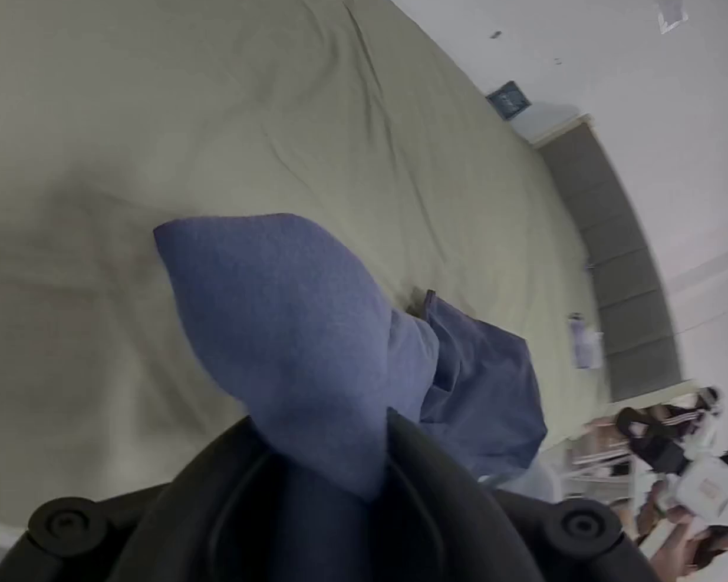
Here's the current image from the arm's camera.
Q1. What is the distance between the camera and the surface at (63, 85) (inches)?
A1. 5.4

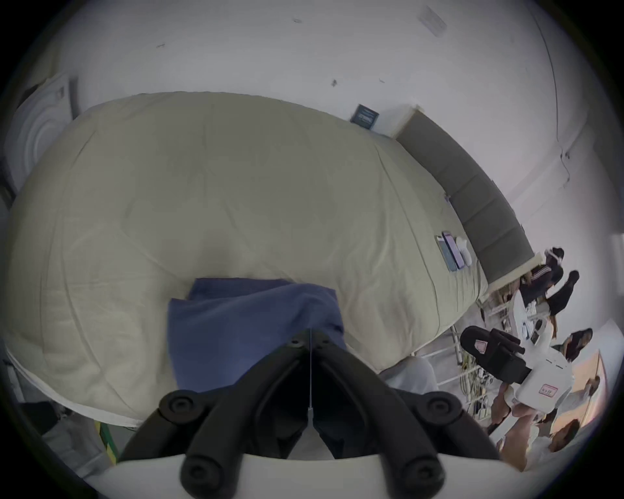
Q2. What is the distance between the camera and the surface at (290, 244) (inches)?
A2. 12.4

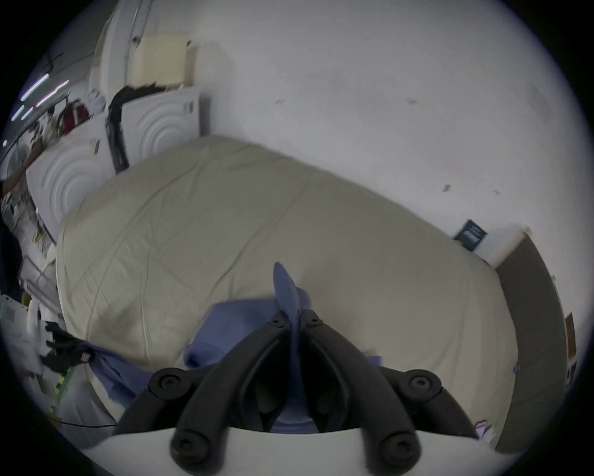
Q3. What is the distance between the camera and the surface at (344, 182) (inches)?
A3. 29.9

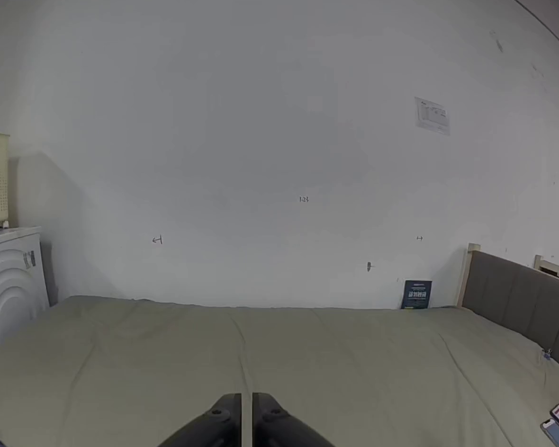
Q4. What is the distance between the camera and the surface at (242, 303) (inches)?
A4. 46.1

